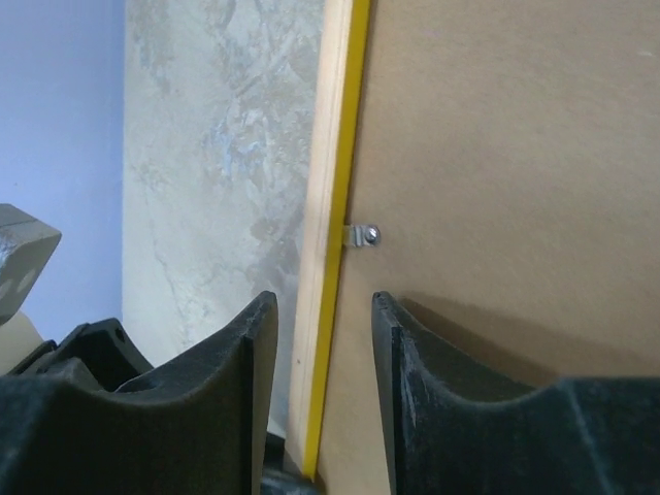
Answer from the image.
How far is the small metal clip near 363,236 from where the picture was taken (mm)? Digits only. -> 163
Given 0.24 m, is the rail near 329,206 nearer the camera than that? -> yep
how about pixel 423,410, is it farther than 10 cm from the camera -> nope
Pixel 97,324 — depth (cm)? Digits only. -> 20.2
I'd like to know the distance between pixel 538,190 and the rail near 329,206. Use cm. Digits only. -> 7.4
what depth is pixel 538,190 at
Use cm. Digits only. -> 11.5
